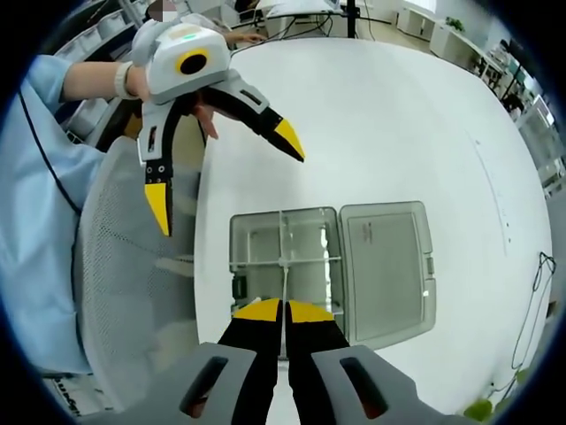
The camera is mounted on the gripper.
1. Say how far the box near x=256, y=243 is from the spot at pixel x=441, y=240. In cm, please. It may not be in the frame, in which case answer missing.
26.3
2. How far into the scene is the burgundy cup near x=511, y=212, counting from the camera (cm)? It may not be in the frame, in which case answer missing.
missing
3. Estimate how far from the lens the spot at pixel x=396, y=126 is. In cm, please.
25.7
